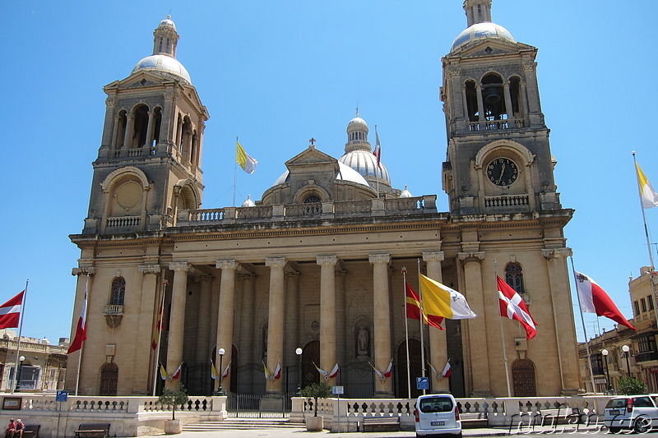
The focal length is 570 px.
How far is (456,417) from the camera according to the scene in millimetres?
17875

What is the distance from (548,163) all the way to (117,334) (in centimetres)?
2787

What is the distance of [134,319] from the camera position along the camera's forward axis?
3500 cm

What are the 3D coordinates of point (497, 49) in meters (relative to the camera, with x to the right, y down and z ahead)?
(10.71, -10.78, 36.28)

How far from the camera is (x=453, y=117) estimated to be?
35.5 meters

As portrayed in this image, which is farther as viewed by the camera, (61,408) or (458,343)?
(458,343)

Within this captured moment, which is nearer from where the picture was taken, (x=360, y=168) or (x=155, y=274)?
(x=155, y=274)

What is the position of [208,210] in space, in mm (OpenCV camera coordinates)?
(-7676, -524, 36312)

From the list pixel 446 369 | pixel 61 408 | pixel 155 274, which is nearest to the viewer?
pixel 61 408

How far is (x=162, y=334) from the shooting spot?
3672 centimetres

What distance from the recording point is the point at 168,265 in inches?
1411

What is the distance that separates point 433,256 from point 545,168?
862 cm

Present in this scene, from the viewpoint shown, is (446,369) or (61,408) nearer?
(61,408)

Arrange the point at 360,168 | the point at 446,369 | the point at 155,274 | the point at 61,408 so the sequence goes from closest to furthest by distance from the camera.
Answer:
the point at 61,408
the point at 446,369
the point at 155,274
the point at 360,168

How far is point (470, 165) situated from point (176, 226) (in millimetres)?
18522

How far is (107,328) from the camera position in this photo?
35.1m

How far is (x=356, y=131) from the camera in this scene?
69.4 meters

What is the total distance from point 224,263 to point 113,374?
958 cm

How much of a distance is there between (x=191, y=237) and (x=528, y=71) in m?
23.4

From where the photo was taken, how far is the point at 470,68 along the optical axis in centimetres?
3644

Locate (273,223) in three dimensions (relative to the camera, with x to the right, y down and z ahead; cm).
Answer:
(-331, 29, 3403)

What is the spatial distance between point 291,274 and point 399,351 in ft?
27.6

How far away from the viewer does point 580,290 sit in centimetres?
2589
